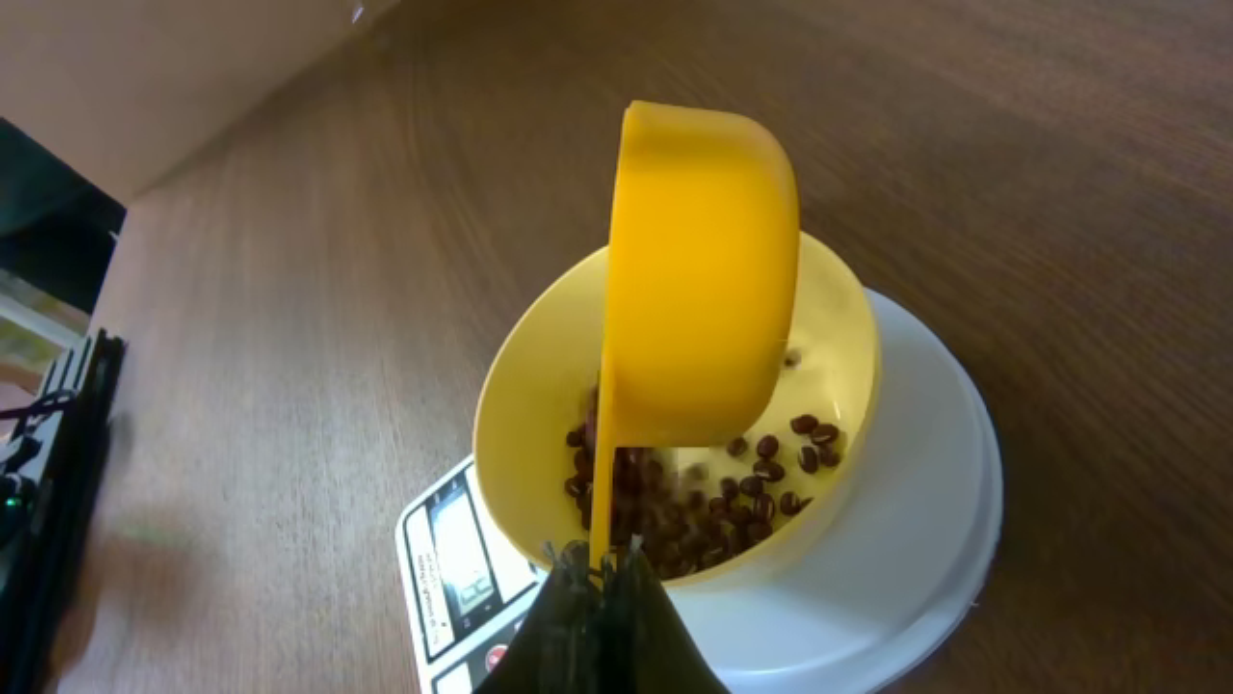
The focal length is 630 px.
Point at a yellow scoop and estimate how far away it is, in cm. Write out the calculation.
Pixel: (704, 241)
Edge pixels: (605, 334), (782, 348)
Apparent span = √((782 - 605)² + (348 - 334)²) = 178 px
Real span ≈ 3.2 cm
Depth = focal length × real span / apparent span = 630 × 3.2 / 178 = 11.3 cm
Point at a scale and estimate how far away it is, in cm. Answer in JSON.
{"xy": [829, 629], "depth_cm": 16.5}
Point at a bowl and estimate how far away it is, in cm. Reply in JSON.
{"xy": [546, 365], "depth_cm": 21.8}
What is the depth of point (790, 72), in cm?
36.8
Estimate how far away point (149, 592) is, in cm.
35.2
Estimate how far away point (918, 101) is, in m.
0.312
